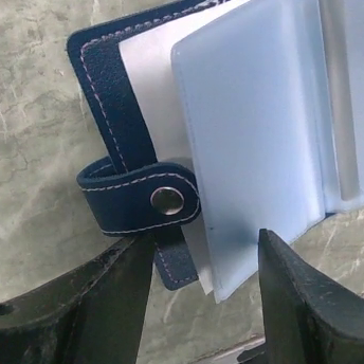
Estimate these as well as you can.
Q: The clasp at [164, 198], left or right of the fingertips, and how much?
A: About 0.018 m left, I think.
